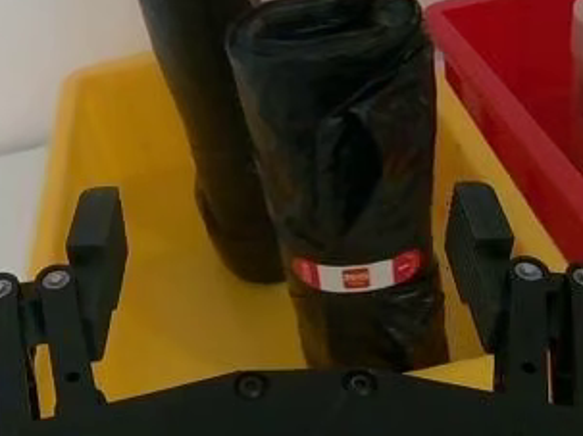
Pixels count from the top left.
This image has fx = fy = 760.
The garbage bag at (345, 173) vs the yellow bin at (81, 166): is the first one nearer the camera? yes
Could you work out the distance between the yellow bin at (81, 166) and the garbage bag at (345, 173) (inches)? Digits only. 8.6
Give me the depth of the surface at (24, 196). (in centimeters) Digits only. 47.2
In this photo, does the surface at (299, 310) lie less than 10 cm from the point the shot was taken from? no
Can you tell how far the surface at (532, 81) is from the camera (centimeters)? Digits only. 43.8
